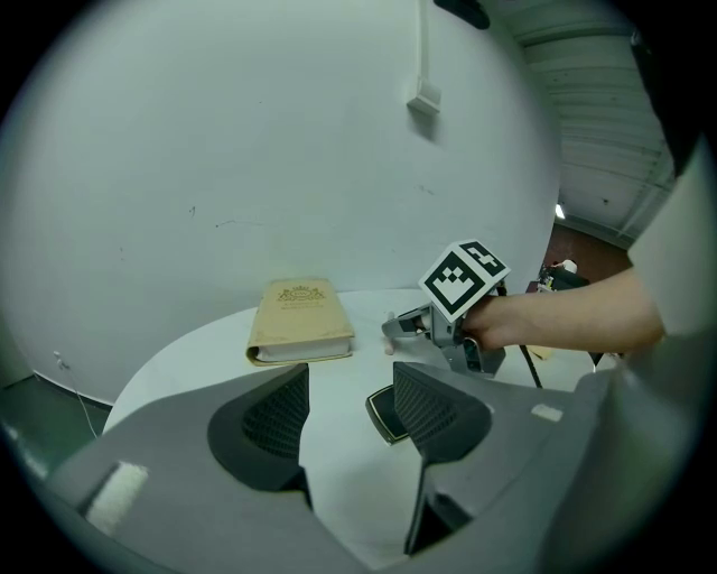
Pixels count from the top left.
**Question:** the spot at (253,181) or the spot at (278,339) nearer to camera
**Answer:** the spot at (278,339)

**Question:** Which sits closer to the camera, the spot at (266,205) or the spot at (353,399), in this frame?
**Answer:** the spot at (353,399)

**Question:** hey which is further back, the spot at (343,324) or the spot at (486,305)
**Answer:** the spot at (343,324)

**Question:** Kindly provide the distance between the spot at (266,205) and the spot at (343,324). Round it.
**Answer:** roughly 0.30 m

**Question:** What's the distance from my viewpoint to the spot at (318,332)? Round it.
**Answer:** roughly 0.25 m

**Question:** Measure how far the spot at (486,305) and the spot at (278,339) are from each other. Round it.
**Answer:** roughly 0.27 m

